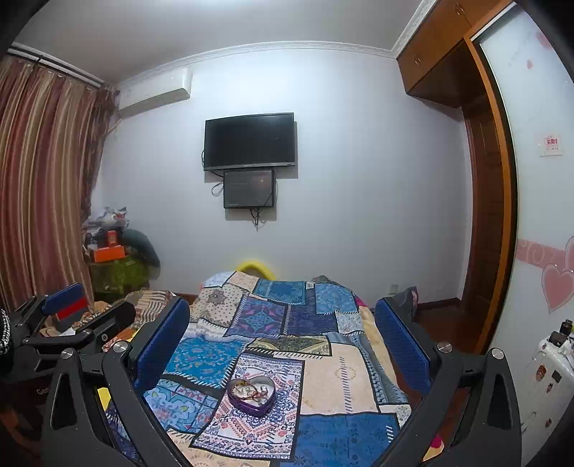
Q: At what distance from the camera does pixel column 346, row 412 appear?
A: 12.8in
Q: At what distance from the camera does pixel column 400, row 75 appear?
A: 57.5in
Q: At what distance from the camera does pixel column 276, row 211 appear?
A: 68.2in
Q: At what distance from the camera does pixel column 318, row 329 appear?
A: 31.7in
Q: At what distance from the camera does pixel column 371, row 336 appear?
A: 28.7in
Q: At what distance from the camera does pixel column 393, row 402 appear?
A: 13.4in
